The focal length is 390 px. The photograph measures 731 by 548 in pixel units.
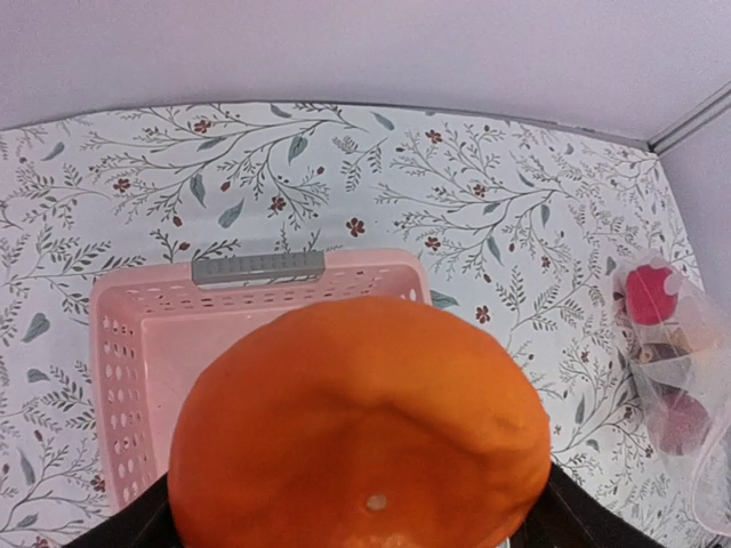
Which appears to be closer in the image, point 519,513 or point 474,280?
point 519,513

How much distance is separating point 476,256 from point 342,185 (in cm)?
14.5

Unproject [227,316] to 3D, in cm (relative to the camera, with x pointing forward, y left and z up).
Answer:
(28.5, 10.3, -3.7)

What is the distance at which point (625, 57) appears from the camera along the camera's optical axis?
0.360 meters

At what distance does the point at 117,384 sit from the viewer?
0.200m

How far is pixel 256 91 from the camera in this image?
354mm

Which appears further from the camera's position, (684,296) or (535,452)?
(684,296)

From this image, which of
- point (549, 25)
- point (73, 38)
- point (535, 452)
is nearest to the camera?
point (535, 452)

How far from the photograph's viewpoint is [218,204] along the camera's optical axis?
12.27 inches

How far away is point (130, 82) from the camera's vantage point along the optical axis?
290mm

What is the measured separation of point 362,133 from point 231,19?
0.169 meters

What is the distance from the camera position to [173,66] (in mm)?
291

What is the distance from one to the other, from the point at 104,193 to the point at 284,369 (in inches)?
12.63

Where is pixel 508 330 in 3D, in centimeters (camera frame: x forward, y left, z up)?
(35.1, -14.0, -5.9)

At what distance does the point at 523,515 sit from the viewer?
0.067 metres

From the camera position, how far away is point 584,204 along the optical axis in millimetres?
438

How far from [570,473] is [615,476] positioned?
82 mm

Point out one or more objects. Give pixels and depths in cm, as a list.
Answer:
- grey handle (259,268): 22.1 cm
- round orange toy fruit (360,424): 5.9 cm
